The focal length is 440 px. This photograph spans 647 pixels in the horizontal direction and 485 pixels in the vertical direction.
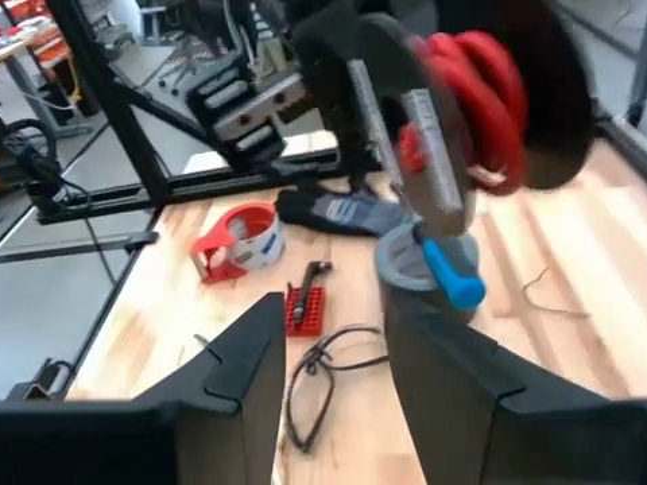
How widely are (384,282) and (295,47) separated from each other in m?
0.302

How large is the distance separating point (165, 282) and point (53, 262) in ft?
6.520

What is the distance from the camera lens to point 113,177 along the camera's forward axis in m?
2.823

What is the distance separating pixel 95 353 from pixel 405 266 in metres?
0.408

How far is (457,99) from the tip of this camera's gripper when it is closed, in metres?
0.063

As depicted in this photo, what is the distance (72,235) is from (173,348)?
2234 mm

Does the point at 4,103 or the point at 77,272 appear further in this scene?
the point at 4,103

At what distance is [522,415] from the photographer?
0.056 meters

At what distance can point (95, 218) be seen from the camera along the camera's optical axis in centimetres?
81.9

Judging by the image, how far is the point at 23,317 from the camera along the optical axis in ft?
6.188

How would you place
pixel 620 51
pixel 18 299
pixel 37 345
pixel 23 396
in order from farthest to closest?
pixel 620 51
pixel 18 299
pixel 37 345
pixel 23 396

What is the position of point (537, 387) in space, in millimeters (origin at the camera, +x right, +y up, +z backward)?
(30, -20, -63)

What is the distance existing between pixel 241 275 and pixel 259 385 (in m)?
0.544

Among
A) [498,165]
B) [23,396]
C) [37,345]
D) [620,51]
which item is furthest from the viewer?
[620,51]

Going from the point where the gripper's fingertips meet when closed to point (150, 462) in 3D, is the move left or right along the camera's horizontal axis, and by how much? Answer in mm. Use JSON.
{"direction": "left", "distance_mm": 16}

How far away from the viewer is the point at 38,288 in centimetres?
203.8

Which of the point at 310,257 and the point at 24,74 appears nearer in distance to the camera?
the point at 310,257

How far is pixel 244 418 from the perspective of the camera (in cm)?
6.0

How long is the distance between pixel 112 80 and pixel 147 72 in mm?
4138

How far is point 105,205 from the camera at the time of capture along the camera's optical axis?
2.661ft

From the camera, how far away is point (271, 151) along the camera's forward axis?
0.234 meters

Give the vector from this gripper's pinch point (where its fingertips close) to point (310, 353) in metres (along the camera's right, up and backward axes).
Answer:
(-0.016, -0.098, -0.344)

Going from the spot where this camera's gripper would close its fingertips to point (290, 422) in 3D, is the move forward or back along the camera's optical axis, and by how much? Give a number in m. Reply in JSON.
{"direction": "forward", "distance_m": 0.298}

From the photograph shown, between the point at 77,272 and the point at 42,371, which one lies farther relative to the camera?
the point at 77,272

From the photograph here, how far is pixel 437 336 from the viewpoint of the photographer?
0.262 feet

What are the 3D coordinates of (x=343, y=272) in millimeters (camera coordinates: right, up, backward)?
(24, -39, -569)

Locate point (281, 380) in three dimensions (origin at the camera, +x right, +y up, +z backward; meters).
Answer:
(-0.010, -0.031, -0.096)
